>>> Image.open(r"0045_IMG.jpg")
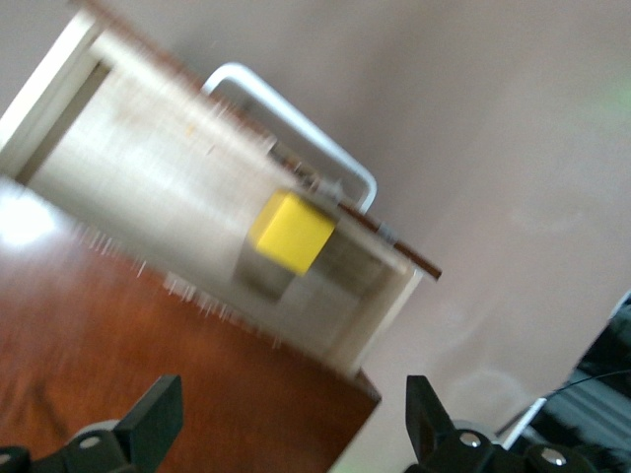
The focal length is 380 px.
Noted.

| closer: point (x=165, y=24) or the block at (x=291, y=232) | the block at (x=291, y=232) |
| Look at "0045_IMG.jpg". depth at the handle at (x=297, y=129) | 34 centimetres |
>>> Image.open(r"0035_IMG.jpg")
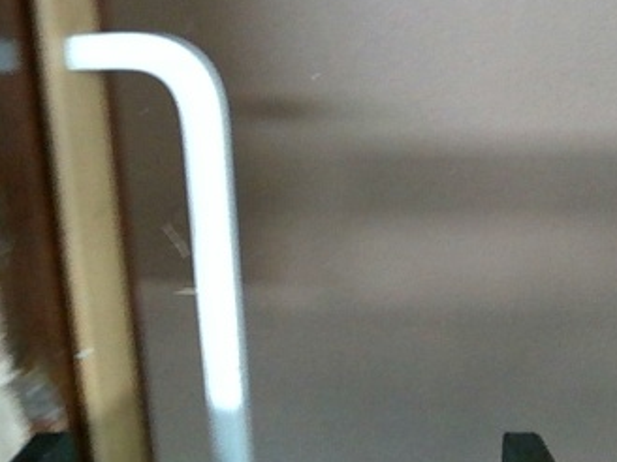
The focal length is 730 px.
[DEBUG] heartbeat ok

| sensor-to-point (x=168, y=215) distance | 33 centimetres |
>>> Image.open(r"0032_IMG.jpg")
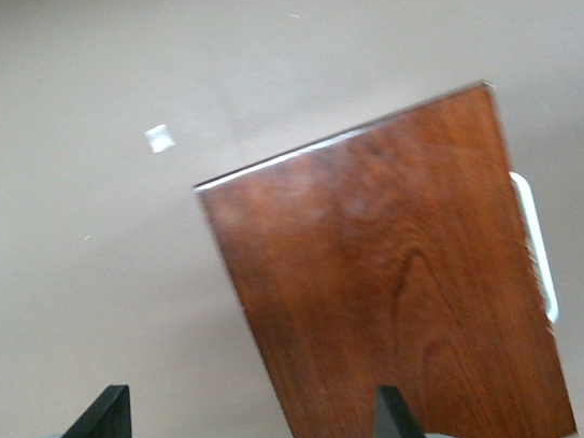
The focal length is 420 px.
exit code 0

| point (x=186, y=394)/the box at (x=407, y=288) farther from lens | point (x=186, y=394) |
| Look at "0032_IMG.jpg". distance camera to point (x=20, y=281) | 55 centimetres |
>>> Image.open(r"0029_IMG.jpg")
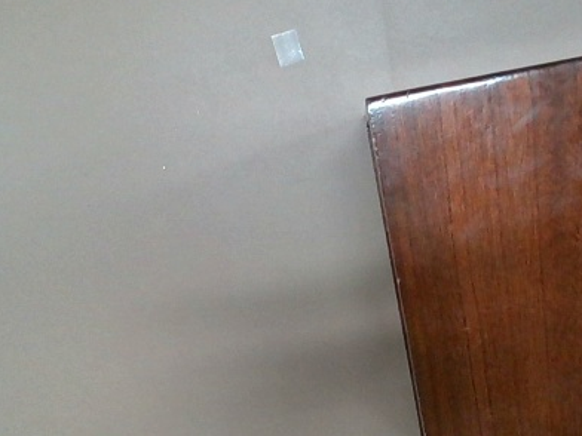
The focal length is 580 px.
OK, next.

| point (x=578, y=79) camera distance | 33 centimetres |
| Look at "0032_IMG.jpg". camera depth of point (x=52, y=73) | 53 centimetres |
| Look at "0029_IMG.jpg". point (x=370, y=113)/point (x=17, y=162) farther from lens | point (x=17, y=162) |
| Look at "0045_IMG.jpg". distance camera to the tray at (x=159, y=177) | 32 centimetres |
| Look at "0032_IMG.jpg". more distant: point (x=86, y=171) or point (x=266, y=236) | point (x=86, y=171) |
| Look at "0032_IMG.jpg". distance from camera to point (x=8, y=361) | 56 centimetres |
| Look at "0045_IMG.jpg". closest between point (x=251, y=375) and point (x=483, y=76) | point (x=251, y=375) |
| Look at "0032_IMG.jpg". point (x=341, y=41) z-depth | 54 centimetres |
